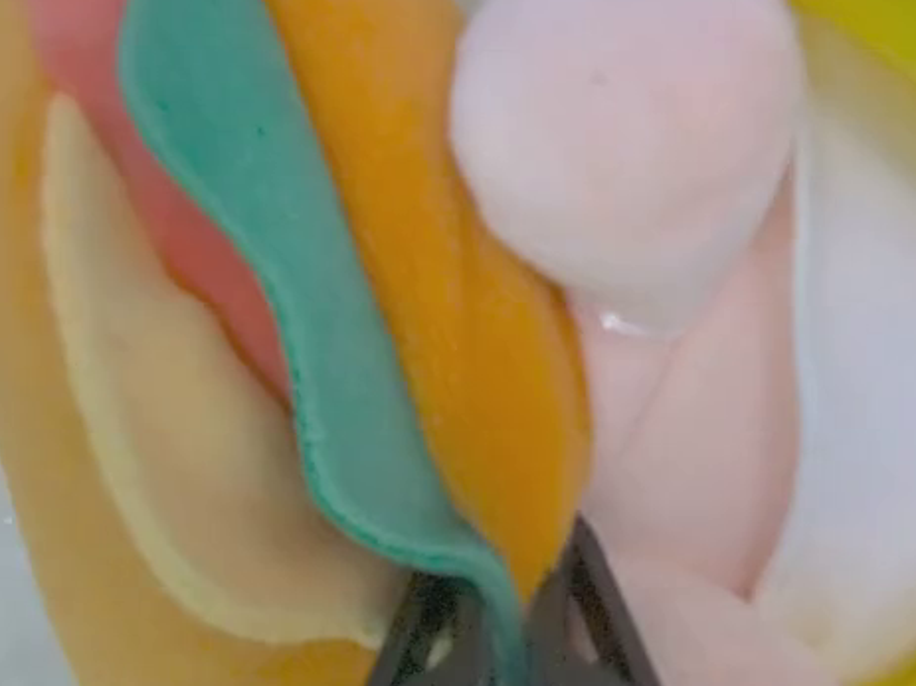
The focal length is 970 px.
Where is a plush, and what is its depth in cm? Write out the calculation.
Pixel: (123, 323)
Edge pixels: (93, 456), (238, 356)
Apparent size = √((238 - 93)² + (456 - 356)²) = 176 px
Physical size ≈ 1.6 cm
Depth = focal length × physical size / apparent size = 970 × 1.6 / 176 = 8.8 cm
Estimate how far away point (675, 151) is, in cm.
8.7
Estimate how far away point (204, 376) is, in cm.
9.2
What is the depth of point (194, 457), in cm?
9.0
